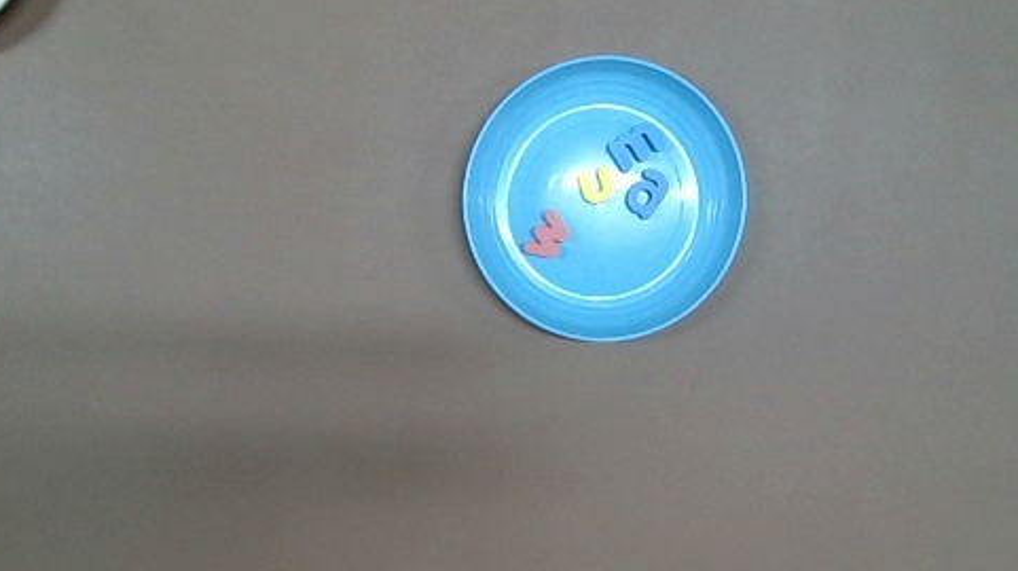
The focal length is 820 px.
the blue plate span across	20 cm
